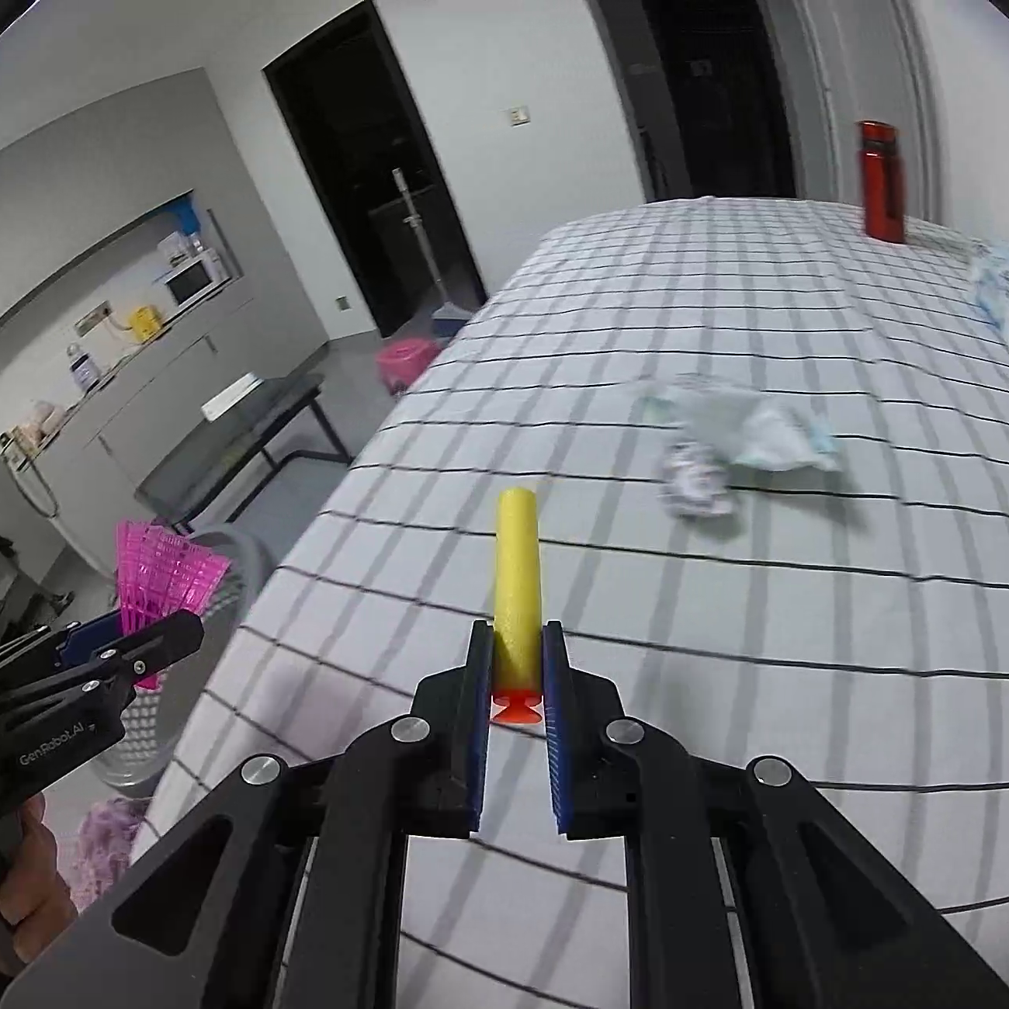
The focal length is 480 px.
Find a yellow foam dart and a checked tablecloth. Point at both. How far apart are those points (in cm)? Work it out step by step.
Yellow foam dart: pixel (516, 575), depth ≈ 12.7 cm
Checked tablecloth: pixel (744, 698), depth ≈ 15.3 cm
Difference across the image ≈ 9.7 cm
Depth difference = 15.3 - 12.7 = 2.6 cm
Total distance = sqrt(difference across the image^2 + depth difference^2) = sqrt(9.7^2 + 2.6^2) = 10.0 cm
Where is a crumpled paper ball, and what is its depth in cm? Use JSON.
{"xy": [693, 484], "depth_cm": 20.6}
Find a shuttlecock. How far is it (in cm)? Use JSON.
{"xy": [159, 577], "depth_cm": 15.5}
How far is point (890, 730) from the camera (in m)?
0.121
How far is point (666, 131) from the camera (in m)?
2.150
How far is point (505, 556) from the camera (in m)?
0.133
